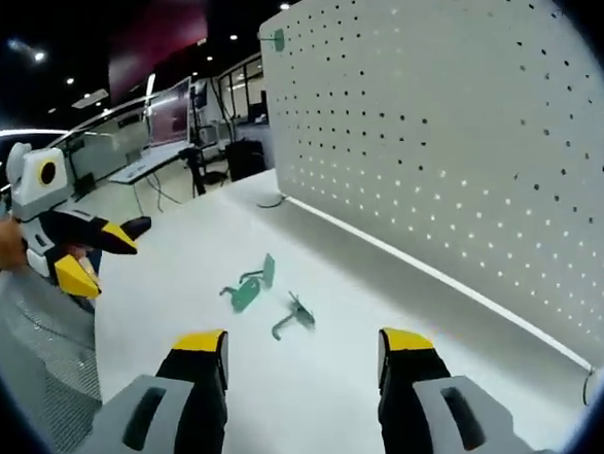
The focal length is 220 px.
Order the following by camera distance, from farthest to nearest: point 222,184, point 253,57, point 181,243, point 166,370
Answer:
point 253,57 > point 222,184 > point 181,243 > point 166,370

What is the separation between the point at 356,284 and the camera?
0.242 metres

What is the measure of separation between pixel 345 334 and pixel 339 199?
20.0 centimetres

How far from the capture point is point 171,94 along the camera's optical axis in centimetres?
57.7

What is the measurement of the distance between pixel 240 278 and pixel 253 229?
11.9cm

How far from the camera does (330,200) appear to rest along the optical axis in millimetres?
341

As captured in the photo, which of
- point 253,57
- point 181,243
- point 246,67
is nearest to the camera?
point 181,243

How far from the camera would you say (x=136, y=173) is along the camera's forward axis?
486 mm

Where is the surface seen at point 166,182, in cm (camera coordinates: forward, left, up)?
(344.1, 253.9, 83.9)

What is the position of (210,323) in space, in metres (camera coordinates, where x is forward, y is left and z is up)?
(0.206, 0.100, -0.105)

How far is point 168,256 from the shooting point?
0.314 m

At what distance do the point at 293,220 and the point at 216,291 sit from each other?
0.181m

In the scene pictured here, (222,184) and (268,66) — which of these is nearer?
(268,66)

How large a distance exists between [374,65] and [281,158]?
25.5 cm

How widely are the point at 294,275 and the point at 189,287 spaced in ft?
0.467

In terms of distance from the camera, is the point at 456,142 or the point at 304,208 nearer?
the point at 456,142

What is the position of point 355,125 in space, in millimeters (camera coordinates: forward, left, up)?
(243, -66, 127)

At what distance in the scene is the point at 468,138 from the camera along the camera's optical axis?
0.474 ft

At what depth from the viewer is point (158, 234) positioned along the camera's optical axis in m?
0.380

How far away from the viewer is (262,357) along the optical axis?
173 millimetres

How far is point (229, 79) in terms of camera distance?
4.702m

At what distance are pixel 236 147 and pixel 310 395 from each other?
8.721 feet

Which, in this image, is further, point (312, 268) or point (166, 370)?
point (312, 268)
